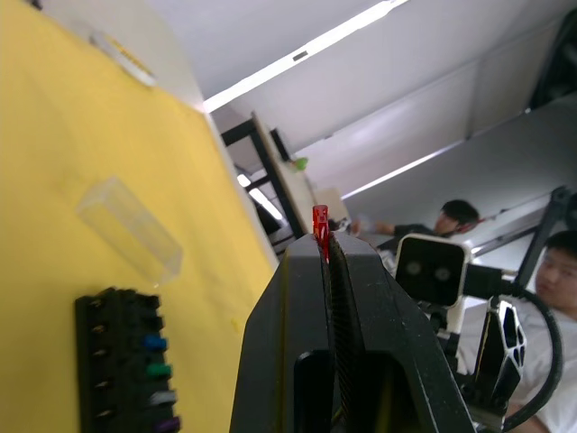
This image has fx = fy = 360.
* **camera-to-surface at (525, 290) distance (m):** 0.225
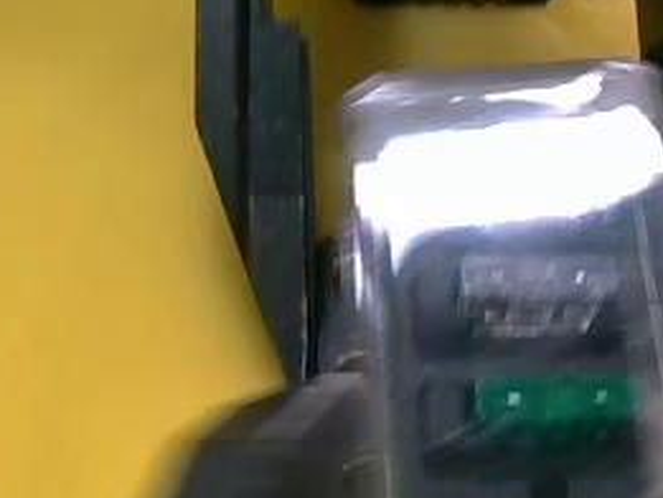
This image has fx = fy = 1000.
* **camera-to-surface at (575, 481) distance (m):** 0.113
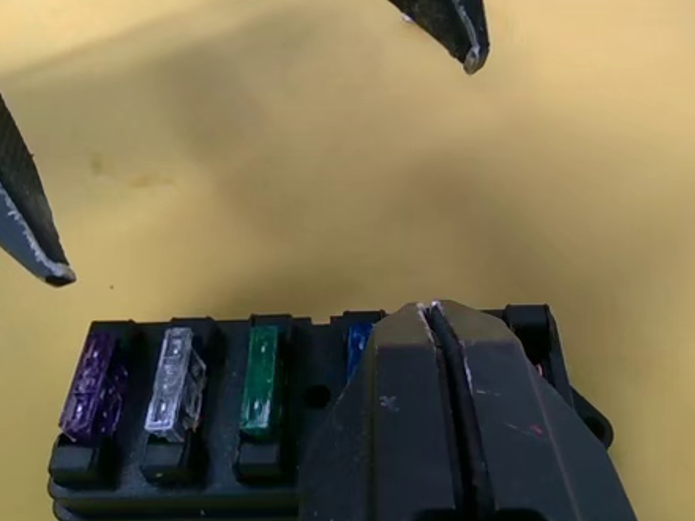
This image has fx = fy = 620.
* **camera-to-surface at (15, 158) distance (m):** 0.106
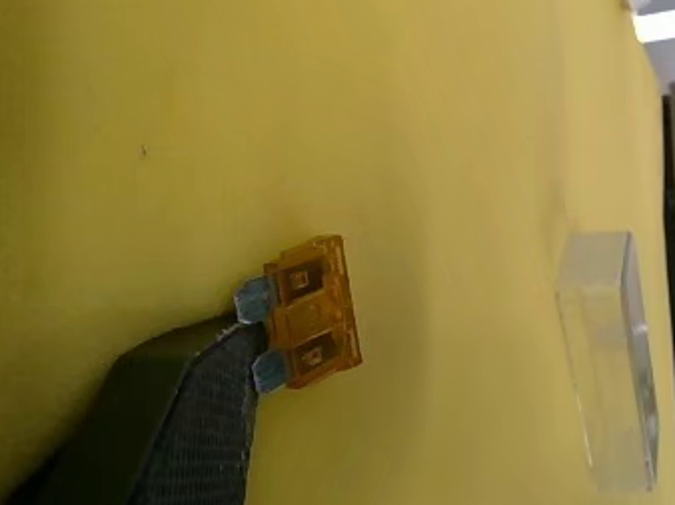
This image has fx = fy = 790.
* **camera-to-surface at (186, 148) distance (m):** 0.099
